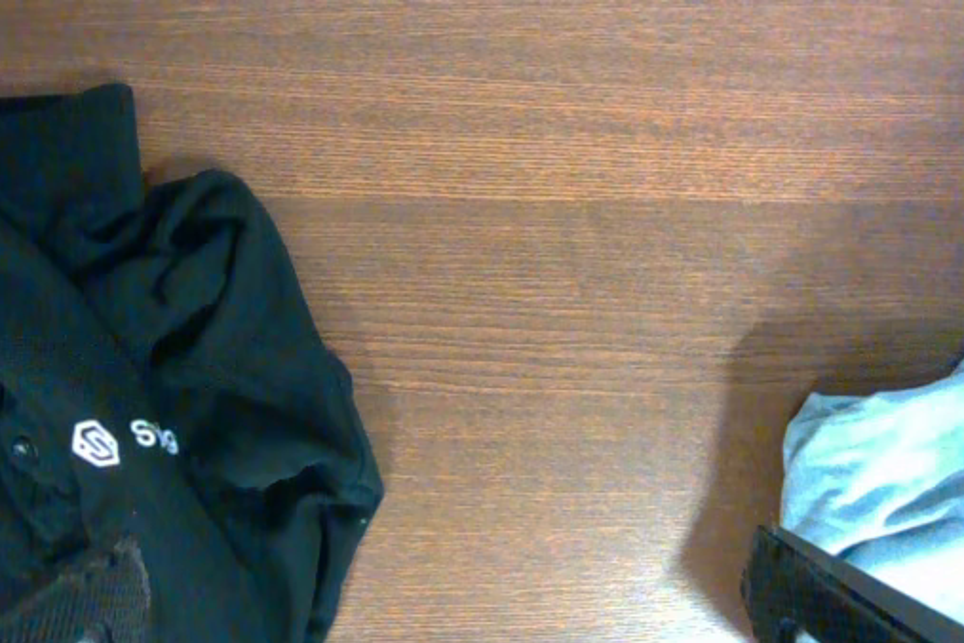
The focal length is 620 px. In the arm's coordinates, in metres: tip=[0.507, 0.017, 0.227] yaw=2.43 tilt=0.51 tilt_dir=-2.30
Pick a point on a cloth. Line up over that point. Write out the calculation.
Cloth: pixel (151, 417)
Spot straight below the gripper: (442, 428)
Gap right in the picture ~ -0.126 m
Gap up in the picture ~ 0.009 m
Picture right, in the arm's axes = (cos(yaw), sin(yaw)) = (cos(2.43), sin(2.43)) = (-0.757, 0.653)
Picture up, in the arm's axes = (-sin(yaw), cos(yaw)) = (-0.653, -0.757)
Move = gap right * picture right + gap up * picture up = -0.126 * (-0.757, 0.653) + 0.009 * (-0.653, -0.757) = (0.090, -0.089) m
Target = tip + move = (0.507, 0.017) + (0.090, -0.089) = (0.597, -0.072) m
Distance to move = sqrt(0.090**2 + (-0.089)**2) = 0.127 m
Lined up before the move (within 0.02 m)? 0.127 >= 0.02, so no
